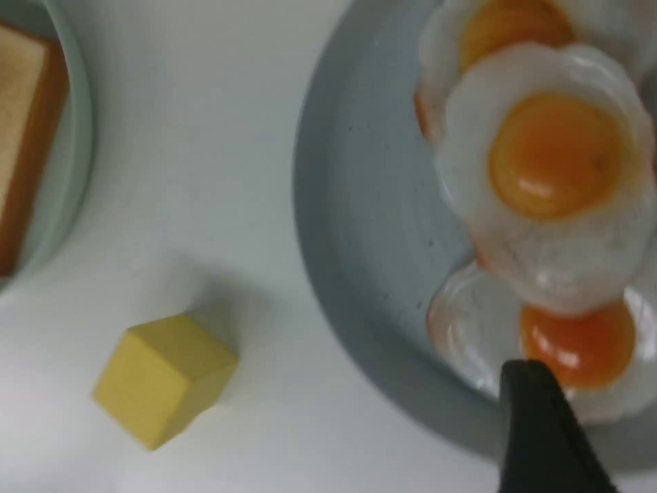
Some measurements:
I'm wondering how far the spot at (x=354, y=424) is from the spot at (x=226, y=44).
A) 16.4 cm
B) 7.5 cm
A
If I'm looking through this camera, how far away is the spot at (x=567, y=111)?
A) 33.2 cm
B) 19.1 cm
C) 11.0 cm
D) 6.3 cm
B
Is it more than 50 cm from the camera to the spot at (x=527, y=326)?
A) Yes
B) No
B
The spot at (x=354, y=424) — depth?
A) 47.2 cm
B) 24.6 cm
B
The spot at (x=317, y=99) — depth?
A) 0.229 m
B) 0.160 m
A
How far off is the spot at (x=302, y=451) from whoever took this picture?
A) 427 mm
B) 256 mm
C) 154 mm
B
